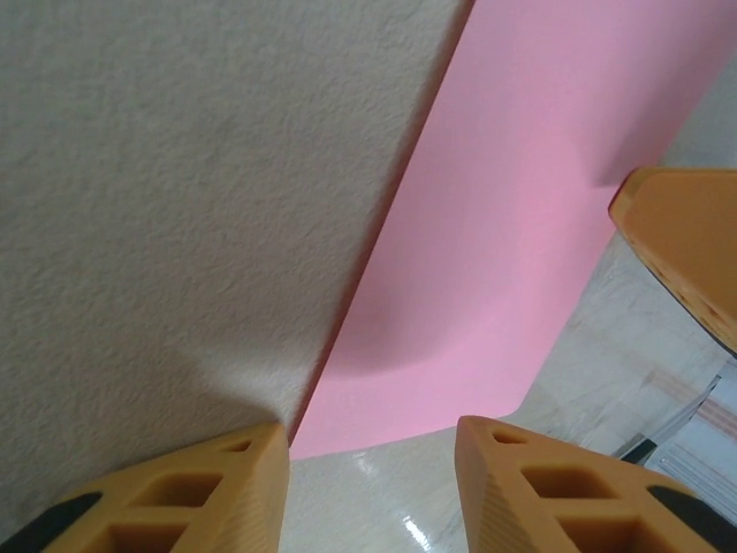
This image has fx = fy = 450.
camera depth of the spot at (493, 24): 7.2 cm
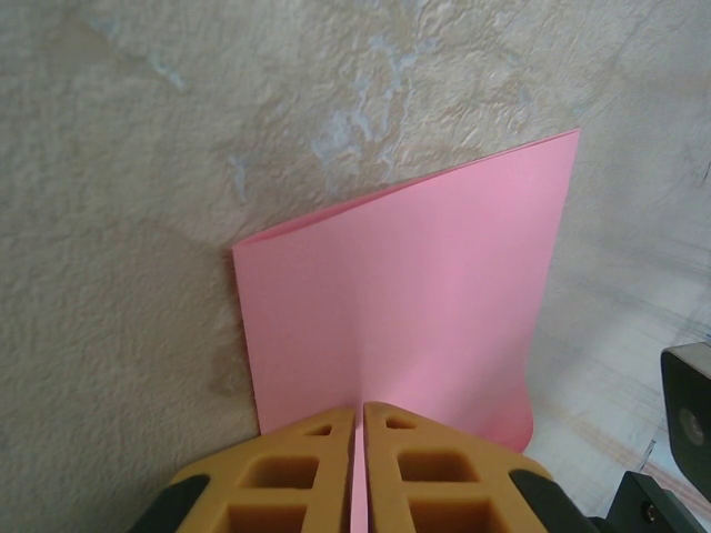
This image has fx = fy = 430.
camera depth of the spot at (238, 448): 7.2 cm
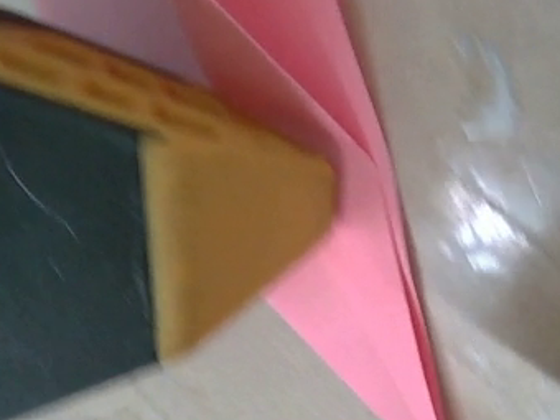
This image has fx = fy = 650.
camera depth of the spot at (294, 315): 13.7 cm
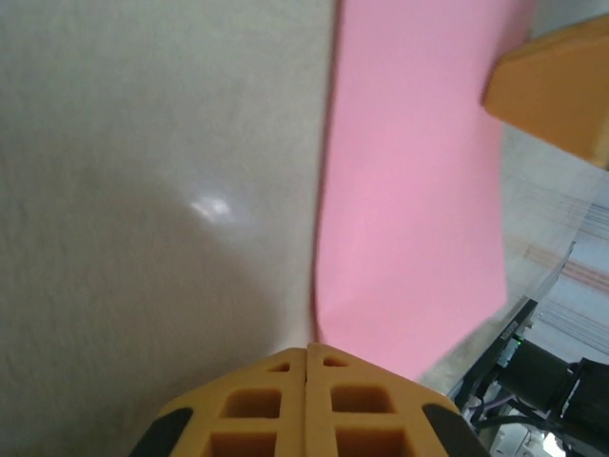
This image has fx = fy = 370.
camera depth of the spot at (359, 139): 8.5 cm
